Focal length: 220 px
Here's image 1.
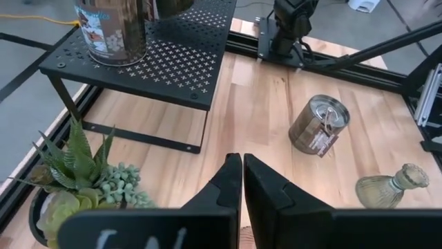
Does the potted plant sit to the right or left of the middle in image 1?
Left.
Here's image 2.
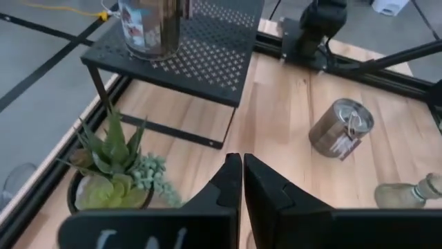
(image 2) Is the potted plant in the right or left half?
Left.
